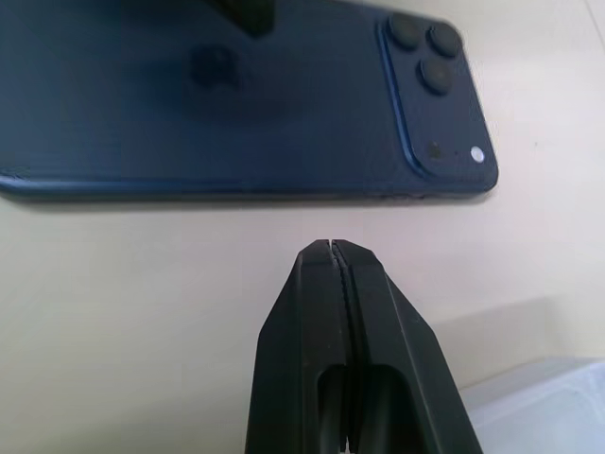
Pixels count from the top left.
For this image, determine the depth of the spot at (298, 302). [mm]
Answer:
68 millimetres
Find the distance between the spot at (492, 146) and the spot at (298, 302). [mm]
Answer:
146 millimetres
is the spot at (134, 202) closer than 210 millimetres to the camera
(Y/N)
Answer:
Y
